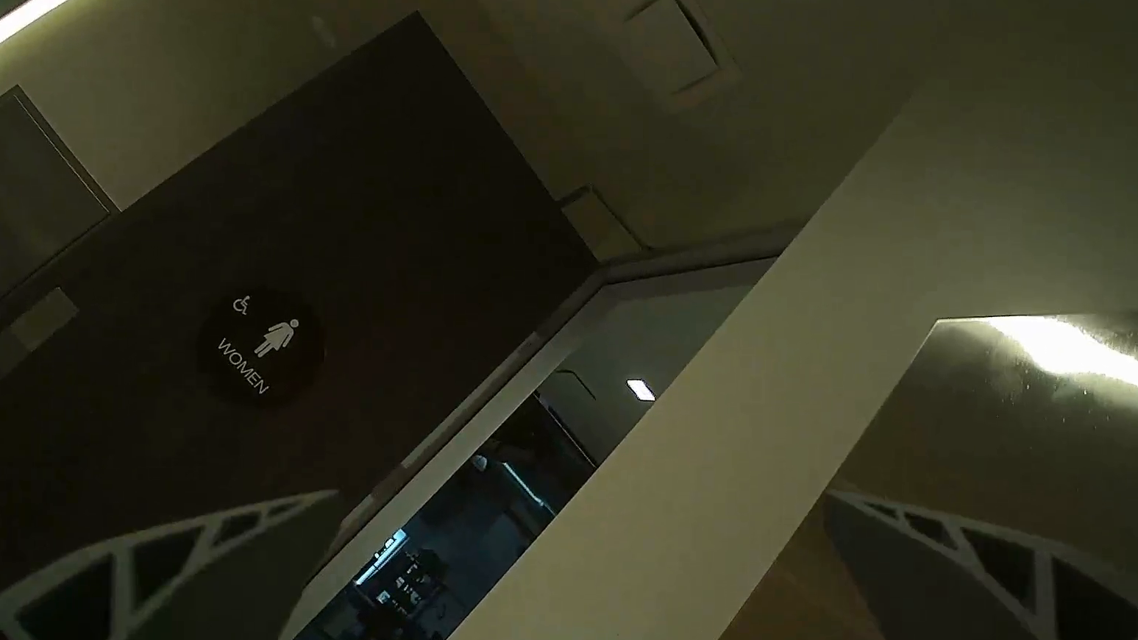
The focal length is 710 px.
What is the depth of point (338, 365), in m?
1.79
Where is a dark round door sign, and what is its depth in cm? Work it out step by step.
Location: (259, 342)
Edge pixels: (199, 332), (321, 359)
Apparent span = √((321 − 199)² + (359 − 332)²) = 125 px
Physical span ≈ 29.0 cm
Depth = focal length × physical span ÷ apparent span = 710 × 29.0 ÷ 125 = 164.7 cm
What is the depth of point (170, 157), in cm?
175.6
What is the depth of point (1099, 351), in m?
0.30
